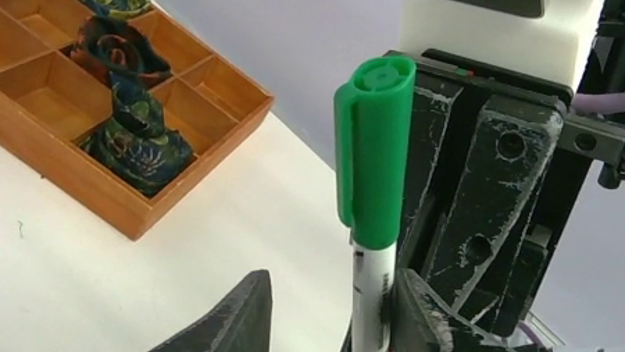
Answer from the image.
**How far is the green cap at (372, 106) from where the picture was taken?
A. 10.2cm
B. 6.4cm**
A

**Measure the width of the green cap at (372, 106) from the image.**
1.4cm.

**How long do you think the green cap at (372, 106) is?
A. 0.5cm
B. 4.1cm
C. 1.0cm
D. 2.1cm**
B

